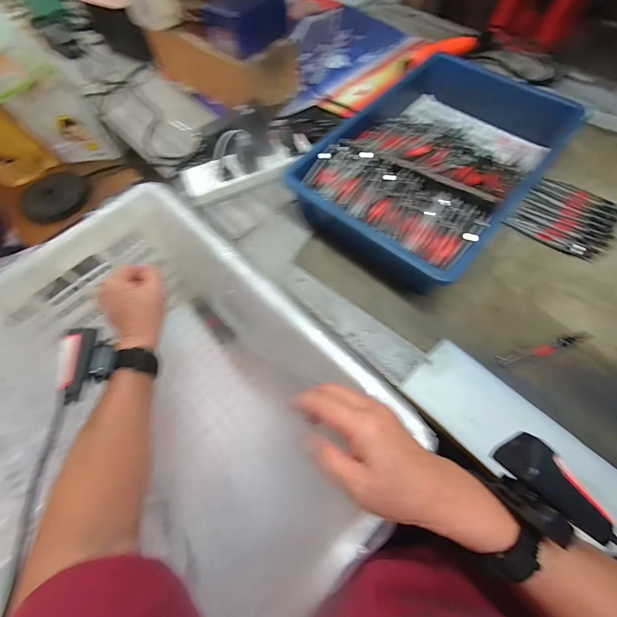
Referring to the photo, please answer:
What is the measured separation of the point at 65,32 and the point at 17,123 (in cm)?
36.2

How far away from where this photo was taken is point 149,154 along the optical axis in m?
0.572

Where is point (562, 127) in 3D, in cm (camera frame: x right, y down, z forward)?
(43.5, -31.0, 48.9)

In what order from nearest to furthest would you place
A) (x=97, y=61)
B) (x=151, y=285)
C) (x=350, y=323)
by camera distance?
(x=151, y=285)
(x=350, y=323)
(x=97, y=61)

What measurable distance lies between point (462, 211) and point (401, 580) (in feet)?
1.336

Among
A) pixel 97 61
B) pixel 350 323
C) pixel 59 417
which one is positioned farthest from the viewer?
pixel 97 61

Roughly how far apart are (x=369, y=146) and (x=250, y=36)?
0.292 m

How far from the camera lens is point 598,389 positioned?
37.3 centimetres

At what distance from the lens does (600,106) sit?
0.574 metres

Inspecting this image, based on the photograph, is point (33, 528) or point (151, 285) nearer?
point (33, 528)

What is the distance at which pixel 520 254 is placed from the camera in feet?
1.412

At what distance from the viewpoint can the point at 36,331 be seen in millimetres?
398

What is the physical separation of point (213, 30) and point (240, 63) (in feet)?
0.223

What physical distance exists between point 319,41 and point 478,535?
1013 mm

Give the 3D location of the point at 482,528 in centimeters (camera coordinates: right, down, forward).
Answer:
(11.3, 14.3, 18.5)

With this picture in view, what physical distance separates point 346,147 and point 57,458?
0.508m

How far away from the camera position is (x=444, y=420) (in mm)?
337

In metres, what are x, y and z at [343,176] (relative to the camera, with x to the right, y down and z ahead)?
(0.053, -0.200, 0.430)

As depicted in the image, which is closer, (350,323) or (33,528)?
(33,528)

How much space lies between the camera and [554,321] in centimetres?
39.5

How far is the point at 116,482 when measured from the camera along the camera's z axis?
25.4 centimetres

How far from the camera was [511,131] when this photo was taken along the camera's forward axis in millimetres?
534

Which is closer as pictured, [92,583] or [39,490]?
[92,583]
